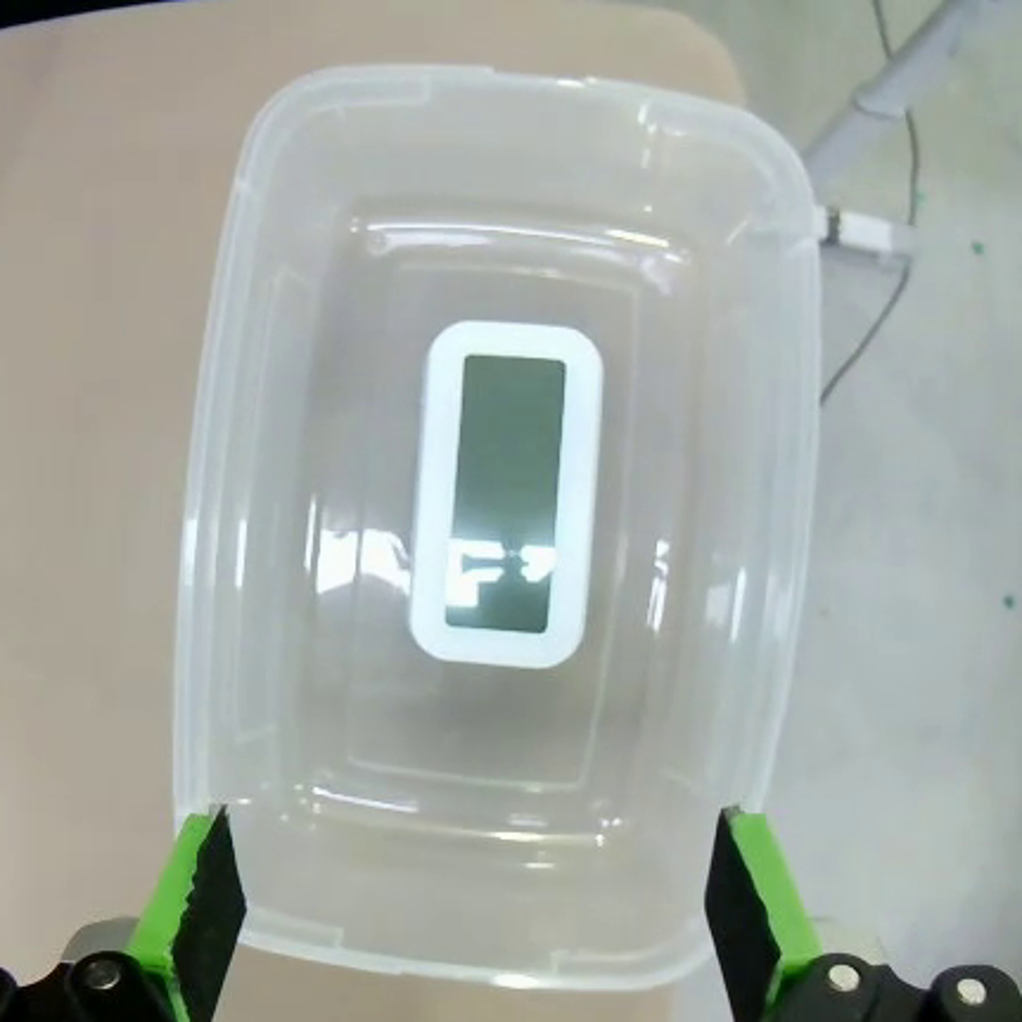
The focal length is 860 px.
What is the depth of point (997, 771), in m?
1.257
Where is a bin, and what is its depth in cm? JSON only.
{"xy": [745, 473], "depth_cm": 32.5}
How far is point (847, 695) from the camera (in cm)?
126.4
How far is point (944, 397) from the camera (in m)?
1.220
